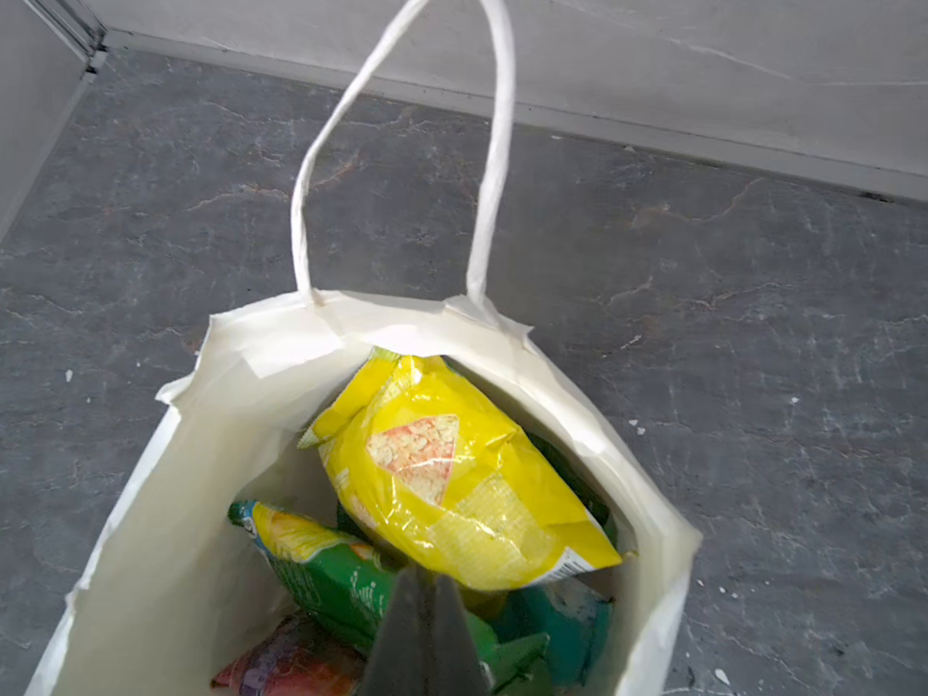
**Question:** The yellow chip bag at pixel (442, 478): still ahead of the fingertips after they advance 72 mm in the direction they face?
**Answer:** yes

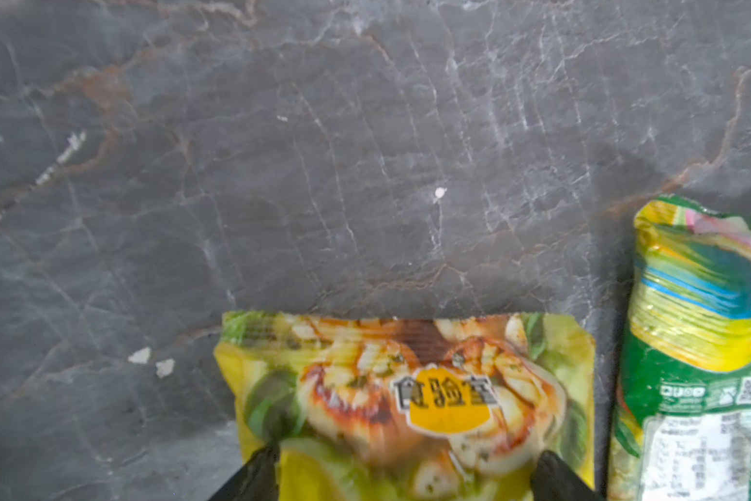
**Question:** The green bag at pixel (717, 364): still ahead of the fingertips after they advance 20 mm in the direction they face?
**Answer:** yes

